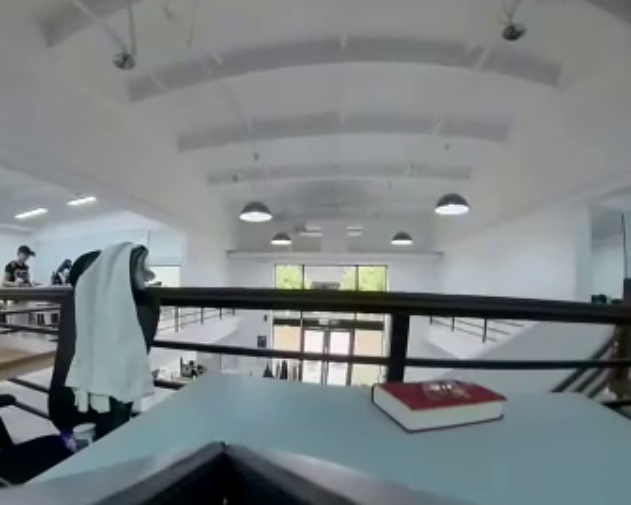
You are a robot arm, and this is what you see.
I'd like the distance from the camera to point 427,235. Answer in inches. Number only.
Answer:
260.9
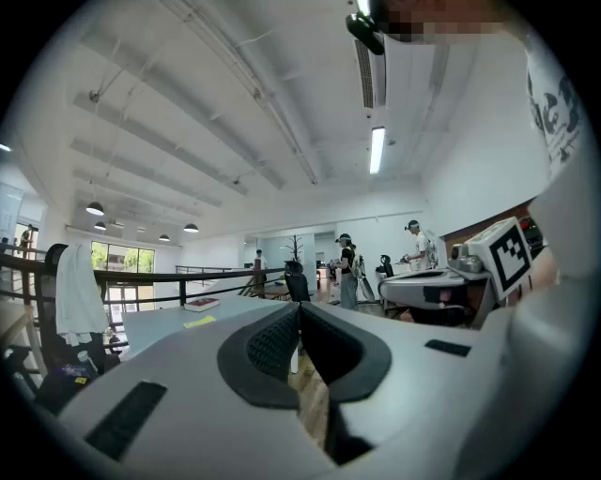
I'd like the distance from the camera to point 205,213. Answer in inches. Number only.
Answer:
229.7
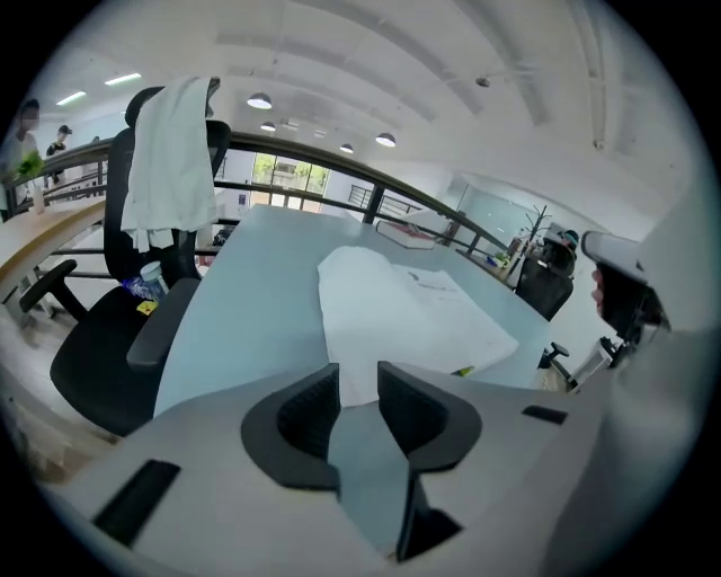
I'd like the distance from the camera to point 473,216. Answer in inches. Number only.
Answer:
166.2
